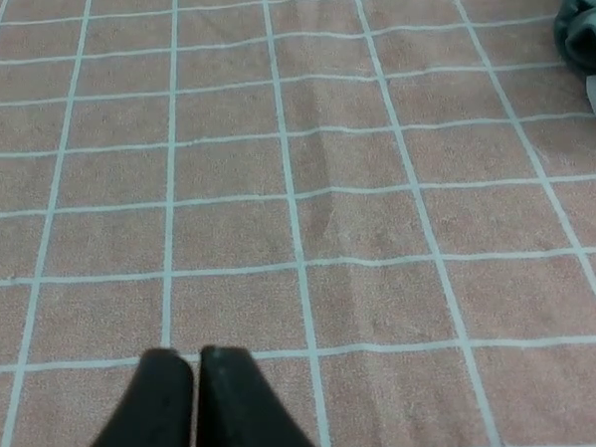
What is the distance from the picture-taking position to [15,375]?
0.931 feet

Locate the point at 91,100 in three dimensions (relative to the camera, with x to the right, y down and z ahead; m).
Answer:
(-0.094, -0.057, 0.402)

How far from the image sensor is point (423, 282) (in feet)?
1.033

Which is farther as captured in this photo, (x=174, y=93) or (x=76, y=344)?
(x=174, y=93)

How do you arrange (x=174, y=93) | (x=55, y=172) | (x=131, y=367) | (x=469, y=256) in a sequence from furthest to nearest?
(x=174, y=93) → (x=55, y=172) → (x=469, y=256) → (x=131, y=367)

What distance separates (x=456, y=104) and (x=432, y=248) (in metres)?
0.091

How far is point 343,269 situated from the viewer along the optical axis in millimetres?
319

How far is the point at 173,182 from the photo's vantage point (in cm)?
35.6

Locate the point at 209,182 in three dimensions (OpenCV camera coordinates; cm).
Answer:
(-3.5, -1.6, 35.6)

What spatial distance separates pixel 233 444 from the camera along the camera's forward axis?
9.0 cm

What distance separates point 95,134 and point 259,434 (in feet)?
1.005

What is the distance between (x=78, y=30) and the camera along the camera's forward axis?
17.70 inches

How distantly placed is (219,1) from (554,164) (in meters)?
0.199

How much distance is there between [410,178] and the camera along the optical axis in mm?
356

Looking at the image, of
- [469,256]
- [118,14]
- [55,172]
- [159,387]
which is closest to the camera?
[159,387]

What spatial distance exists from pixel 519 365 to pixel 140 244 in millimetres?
136

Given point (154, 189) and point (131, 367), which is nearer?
point (131, 367)

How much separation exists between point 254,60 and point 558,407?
218 millimetres

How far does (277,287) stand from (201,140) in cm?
9.2

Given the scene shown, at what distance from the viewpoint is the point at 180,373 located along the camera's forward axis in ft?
0.350

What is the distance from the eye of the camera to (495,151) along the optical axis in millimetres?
369

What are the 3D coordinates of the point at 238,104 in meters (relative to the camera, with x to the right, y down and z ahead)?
(-0.026, -0.053, 0.397)

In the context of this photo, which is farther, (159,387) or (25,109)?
(25,109)
